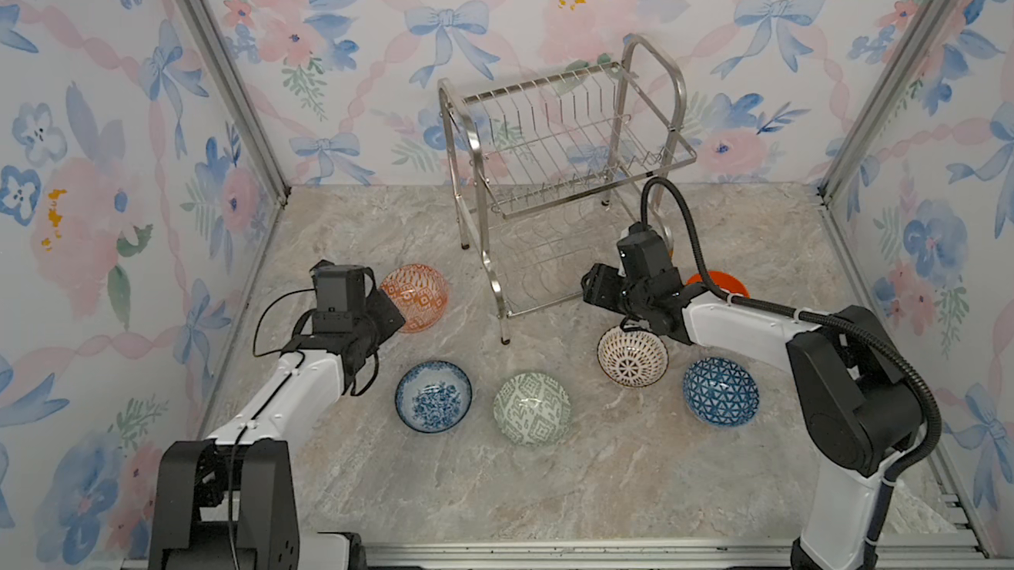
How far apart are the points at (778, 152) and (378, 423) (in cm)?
93.9
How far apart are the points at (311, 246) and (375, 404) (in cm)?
37.1
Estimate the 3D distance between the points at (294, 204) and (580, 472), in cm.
79.4
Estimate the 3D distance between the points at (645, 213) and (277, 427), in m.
0.586
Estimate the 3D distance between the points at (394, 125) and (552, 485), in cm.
71.8
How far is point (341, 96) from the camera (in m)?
1.085
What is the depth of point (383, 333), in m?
0.824
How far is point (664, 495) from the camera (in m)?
0.842
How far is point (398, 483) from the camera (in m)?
0.855
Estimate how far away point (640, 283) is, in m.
0.778
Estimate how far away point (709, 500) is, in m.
0.837
